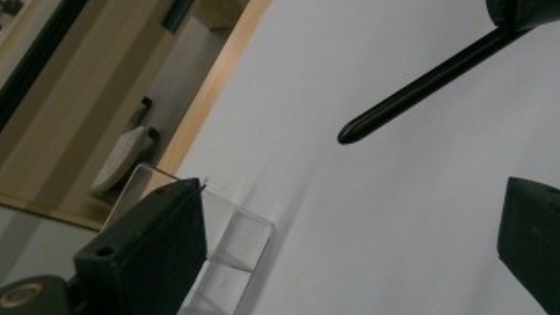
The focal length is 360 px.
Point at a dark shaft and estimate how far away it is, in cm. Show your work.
Location: (498, 39)
Opposite edges: (338, 141), (512, 30)
Apparent size = sqrt((512 - 338)**2 + (141 - 30)**2) = 206 px
Real size ~ 7.2 cm
Distance from the camera = focal length * real size / apparent size = 360 * 7.2 / 206 = 12.6 cm
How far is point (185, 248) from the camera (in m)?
0.085
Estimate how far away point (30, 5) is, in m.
1.064
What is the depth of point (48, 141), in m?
1.176
